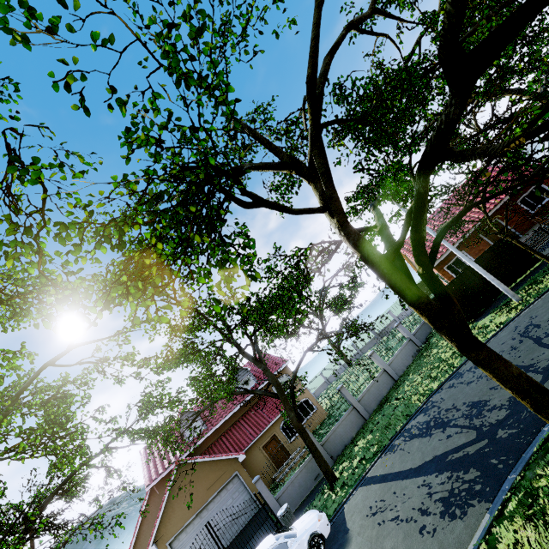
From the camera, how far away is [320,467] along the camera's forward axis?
13.6 metres

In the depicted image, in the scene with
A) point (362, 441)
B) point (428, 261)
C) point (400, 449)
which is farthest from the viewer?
point (362, 441)

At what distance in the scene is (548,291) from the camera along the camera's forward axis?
42.4ft

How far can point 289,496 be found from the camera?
1480 centimetres

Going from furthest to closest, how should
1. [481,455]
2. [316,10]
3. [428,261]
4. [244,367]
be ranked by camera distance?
[244,367] → [481,455] → [316,10] → [428,261]

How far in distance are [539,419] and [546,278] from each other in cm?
1022

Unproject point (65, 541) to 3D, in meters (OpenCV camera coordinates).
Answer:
(-19.38, 24.79, 25.47)

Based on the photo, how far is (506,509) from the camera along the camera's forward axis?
6043mm

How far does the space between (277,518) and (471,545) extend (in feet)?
37.5

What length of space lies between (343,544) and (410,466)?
3474 millimetres

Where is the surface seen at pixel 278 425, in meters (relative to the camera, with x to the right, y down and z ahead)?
(0.33, 13.05, 23.80)

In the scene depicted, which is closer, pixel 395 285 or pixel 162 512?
pixel 395 285

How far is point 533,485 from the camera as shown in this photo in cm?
602

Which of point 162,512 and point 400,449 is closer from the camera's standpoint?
point 400,449

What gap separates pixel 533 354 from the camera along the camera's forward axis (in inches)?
385

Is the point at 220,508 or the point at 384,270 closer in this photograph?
the point at 384,270

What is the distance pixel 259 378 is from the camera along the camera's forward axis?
91.6ft

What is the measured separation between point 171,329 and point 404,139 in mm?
11289

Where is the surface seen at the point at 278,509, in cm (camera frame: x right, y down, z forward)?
(20, 1228, 1432)

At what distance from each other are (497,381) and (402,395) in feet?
42.3

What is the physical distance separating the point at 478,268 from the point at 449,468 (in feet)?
34.1

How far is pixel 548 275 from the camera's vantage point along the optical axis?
1406cm

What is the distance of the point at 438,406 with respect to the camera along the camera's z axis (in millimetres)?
12031
